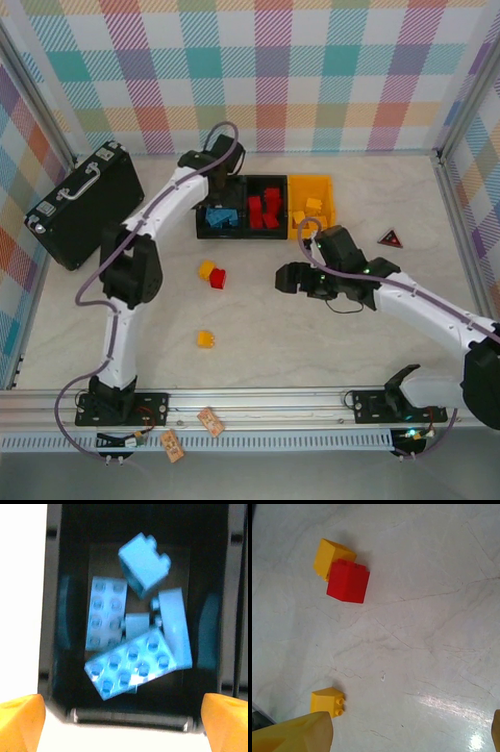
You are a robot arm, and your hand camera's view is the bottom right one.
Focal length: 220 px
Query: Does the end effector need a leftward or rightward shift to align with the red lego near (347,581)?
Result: Pretty sure it's left.
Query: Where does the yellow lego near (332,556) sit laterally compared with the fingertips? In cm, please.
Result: It comes to 8.8 centimeters left.
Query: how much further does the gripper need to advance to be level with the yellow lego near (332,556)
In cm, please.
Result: 19.8 centimeters.
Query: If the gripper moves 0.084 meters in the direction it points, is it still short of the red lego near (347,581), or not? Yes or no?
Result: yes
